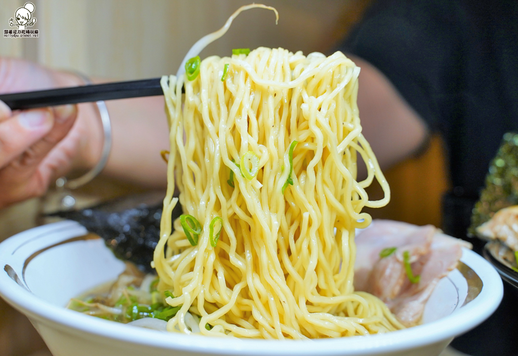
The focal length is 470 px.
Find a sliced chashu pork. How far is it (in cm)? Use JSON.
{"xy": [392, 267], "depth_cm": 19.3}
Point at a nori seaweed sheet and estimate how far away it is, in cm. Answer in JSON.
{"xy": [126, 226], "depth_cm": 21.8}
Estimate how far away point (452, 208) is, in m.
0.275
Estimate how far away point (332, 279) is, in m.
0.168
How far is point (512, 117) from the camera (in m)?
0.318
